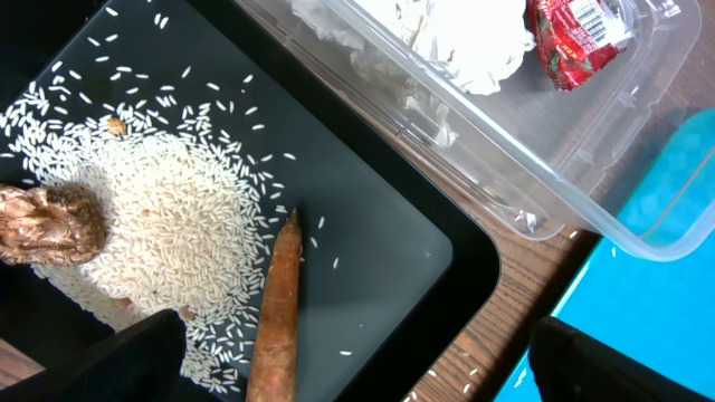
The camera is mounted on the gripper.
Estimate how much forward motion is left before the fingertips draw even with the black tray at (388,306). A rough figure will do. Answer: 10 centimeters
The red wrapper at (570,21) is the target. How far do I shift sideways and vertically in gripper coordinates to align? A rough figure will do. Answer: Right by 12 centimeters and up by 7 centimeters
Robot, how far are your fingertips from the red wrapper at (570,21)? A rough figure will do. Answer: 22 centimeters
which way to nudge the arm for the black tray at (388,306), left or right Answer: Right
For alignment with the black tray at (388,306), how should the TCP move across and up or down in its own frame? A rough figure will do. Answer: Right by 2 centimeters and down by 9 centimeters
